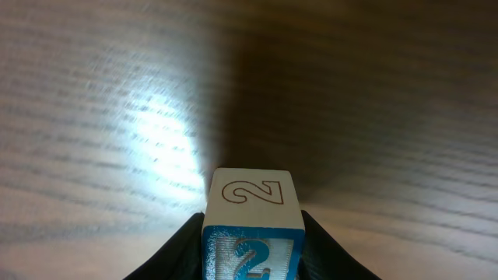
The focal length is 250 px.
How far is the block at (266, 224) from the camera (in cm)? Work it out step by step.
Real size ≈ 2.9 cm
Edge pixels: (203, 224), (303, 224)
Size in pixels = 303 - 203 = 100 px
Depth = focal length * real size / size in pixels = 250 * 2.9 / 100 = 7.2 cm
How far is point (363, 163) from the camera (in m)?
0.098
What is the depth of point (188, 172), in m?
0.099
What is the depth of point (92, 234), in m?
0.114
